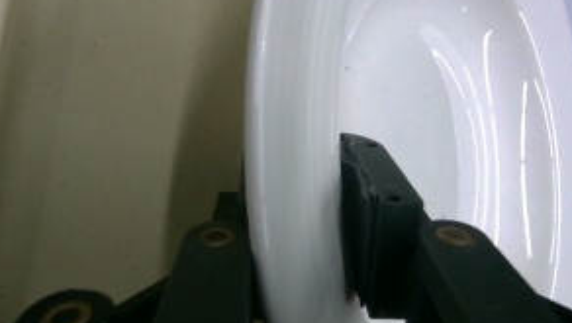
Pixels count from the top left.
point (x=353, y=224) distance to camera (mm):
78
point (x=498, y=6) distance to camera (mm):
170
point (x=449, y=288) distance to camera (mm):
58
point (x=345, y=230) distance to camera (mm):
80
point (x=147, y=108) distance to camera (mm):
101
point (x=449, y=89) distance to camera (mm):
174
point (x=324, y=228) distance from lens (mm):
74
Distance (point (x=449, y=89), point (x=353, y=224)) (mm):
117
